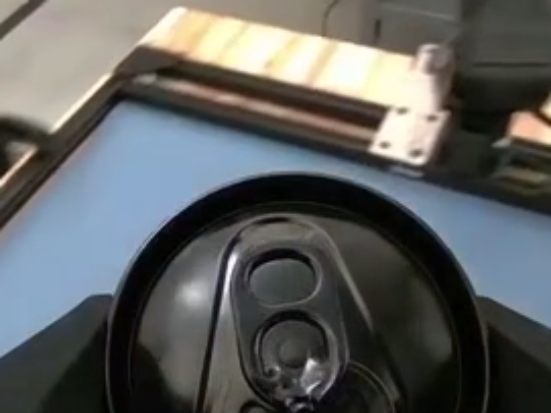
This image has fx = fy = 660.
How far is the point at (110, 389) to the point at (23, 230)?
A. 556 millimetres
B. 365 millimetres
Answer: A. 556 millimetres
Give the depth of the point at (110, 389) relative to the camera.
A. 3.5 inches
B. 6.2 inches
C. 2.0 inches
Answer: A. 3.5 inches
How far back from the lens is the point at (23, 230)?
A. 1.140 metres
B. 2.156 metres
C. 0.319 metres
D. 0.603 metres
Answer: D. 0.603 metres
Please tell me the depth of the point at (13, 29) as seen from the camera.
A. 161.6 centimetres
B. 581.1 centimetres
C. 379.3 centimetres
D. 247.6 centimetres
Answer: D. 247.6 centimetres
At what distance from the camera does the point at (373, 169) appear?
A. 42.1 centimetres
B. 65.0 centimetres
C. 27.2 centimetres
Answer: B. 65.0 centimetres
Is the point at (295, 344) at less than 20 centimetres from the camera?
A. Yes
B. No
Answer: A. Yes
